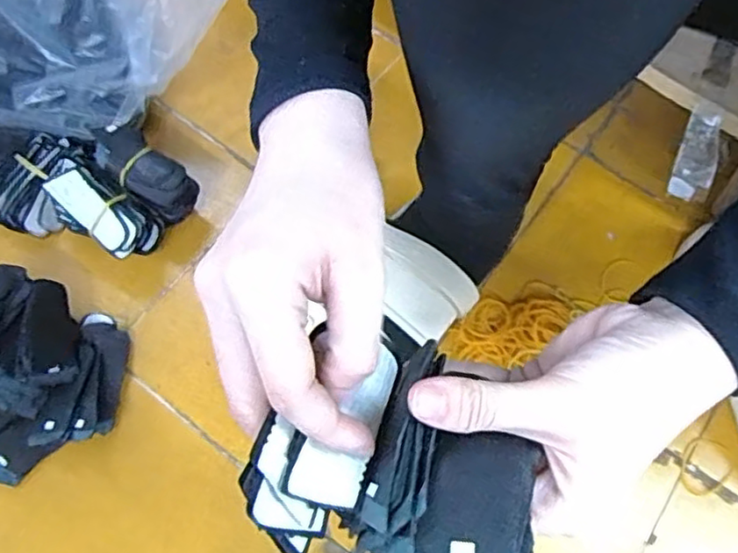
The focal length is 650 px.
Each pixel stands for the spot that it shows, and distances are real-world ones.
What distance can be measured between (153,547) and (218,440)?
0.275ft

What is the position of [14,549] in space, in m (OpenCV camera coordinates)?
(-0.238, 0.184, 0.434)

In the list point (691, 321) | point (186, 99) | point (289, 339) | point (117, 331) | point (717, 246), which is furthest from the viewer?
point (186, 99)

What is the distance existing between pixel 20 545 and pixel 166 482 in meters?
0.100

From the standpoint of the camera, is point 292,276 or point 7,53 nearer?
point 292,276

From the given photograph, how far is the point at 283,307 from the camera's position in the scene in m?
0.221

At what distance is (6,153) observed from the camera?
518 millimetres

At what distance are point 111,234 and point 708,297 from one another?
409mm

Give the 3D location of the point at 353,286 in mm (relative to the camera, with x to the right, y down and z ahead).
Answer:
(-6, 4, 236)

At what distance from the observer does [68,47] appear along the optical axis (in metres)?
0.518

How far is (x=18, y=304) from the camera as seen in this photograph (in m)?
0.455

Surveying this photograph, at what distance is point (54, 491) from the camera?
45.1 centimetres

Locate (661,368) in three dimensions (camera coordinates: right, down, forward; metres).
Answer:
(0.107, 0.034, 0.240)

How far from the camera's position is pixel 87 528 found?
0.442m

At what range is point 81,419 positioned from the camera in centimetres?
45.1

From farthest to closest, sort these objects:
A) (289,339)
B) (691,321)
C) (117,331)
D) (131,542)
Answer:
(117,331), (131,542), (691,321), (289,339)

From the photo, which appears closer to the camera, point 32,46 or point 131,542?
point 131,542

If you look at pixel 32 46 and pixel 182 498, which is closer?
pixel 182 498

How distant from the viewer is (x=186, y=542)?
1.475 ft

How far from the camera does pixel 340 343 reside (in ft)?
0.769

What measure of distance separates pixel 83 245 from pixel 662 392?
466 mm

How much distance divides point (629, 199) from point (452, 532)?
443 millimetres

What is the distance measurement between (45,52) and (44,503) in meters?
0.351
